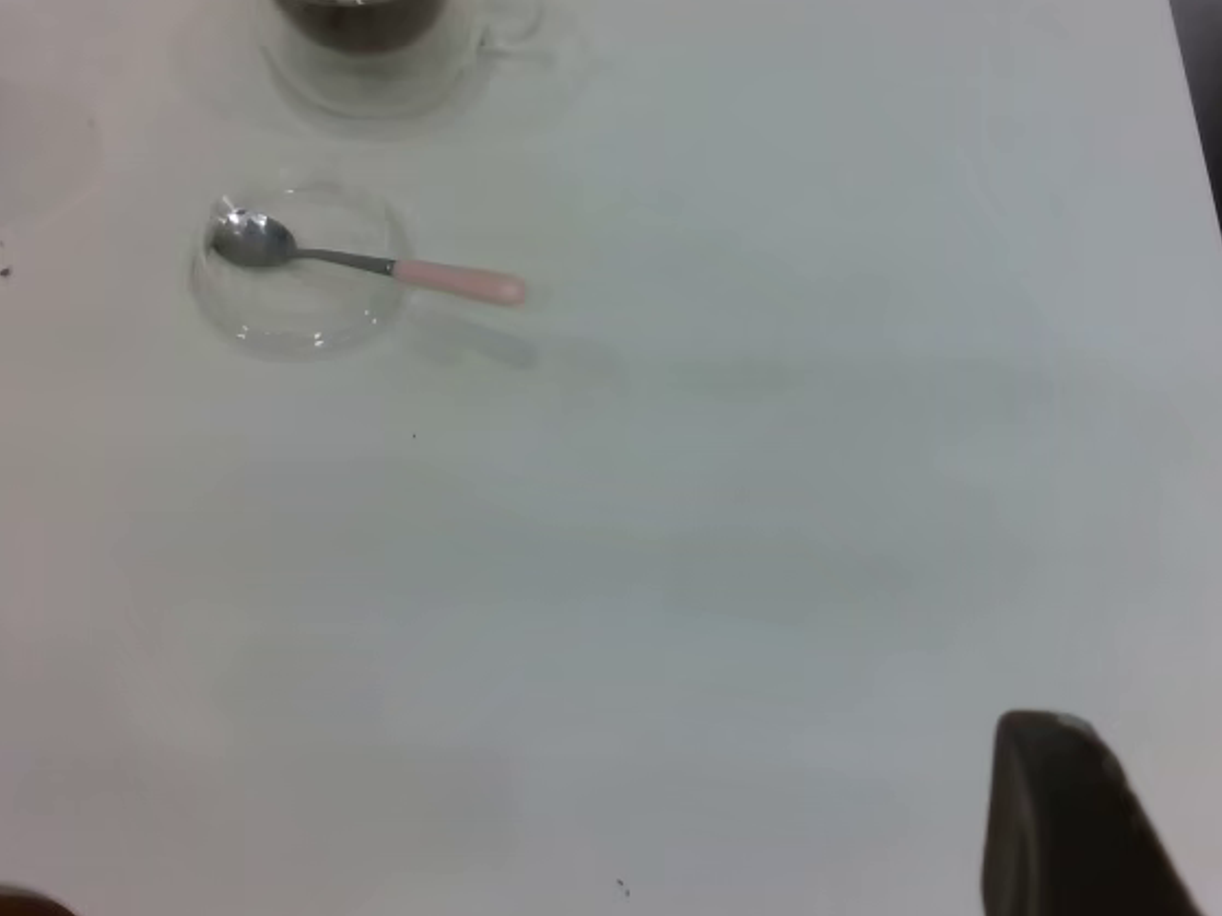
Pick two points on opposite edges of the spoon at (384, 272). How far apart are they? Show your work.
True span ≈ 13.2 cm
Opposite edges: (209, 230), (517, 305)
Apparent span = √((517 - 209)² + (305 - 230)²) = 317 px
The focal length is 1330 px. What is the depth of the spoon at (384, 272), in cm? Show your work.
Depth = focal length · true span / apparent span = 1330 · 13.2 / 317 = 55.4 cm
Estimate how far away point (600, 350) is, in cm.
54.4
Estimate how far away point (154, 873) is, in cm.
44.0
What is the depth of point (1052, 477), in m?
0.527
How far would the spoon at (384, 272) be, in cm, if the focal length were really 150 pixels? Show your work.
Depth = focal length · true span / apparent span = 150 · 13.2 / 317 = 6.2 cm
